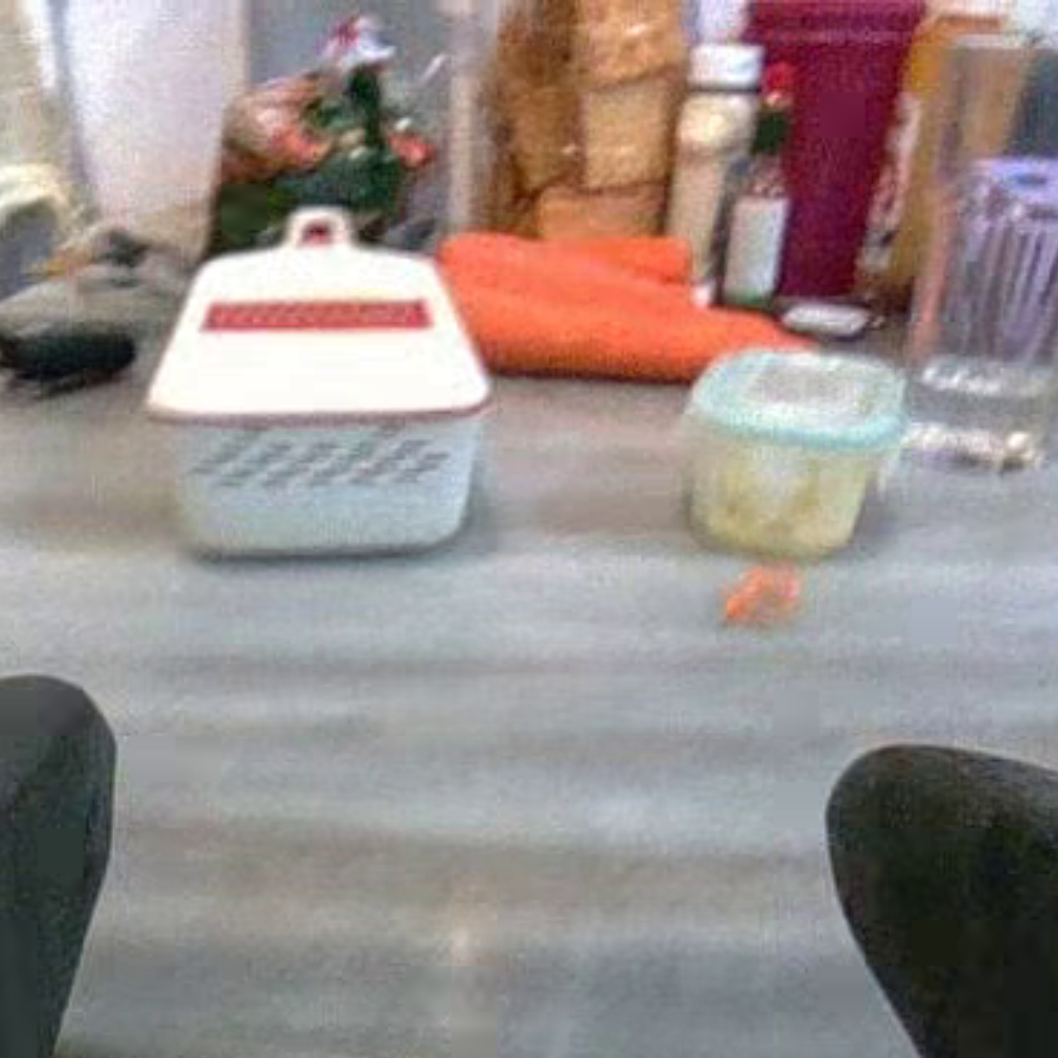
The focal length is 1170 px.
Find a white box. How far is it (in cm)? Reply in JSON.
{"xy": [317, 401], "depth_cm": 33.3}
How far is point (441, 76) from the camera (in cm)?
66.7
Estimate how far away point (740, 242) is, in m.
0.630
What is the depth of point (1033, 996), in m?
0.076
